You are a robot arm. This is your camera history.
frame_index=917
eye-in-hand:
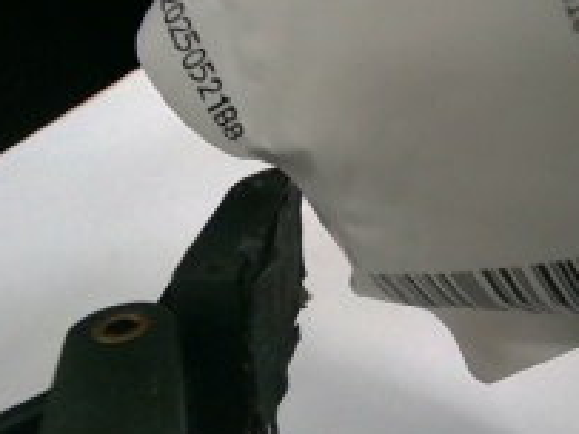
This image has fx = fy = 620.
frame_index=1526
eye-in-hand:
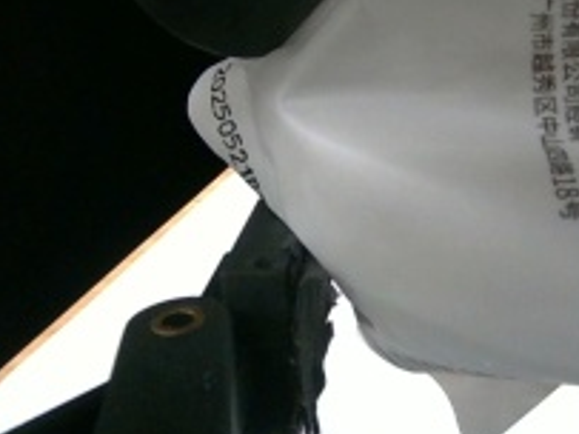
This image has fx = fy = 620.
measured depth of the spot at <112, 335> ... 384 mm.
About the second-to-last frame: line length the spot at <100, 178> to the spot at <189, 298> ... 262 mm.
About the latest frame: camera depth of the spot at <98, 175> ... 508 mm.
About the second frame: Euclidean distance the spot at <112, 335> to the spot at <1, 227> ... 159 mm.
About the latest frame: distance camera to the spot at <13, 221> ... 489 mm.
